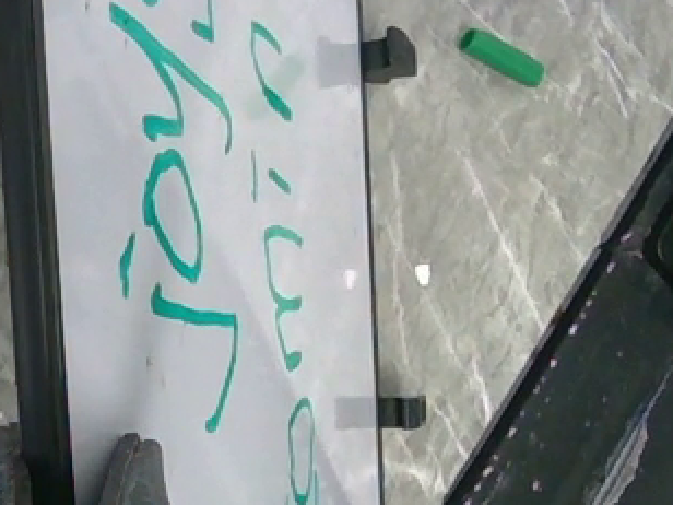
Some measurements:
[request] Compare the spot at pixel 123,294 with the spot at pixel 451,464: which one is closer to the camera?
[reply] spot at pixel 123,294
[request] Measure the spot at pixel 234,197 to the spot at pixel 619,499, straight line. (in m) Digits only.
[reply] 0.364
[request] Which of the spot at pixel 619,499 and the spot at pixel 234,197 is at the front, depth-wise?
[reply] spot at pixel 234,197
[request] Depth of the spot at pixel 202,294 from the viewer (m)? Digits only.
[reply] 0.177
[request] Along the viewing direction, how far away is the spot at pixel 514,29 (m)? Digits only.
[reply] 0.486
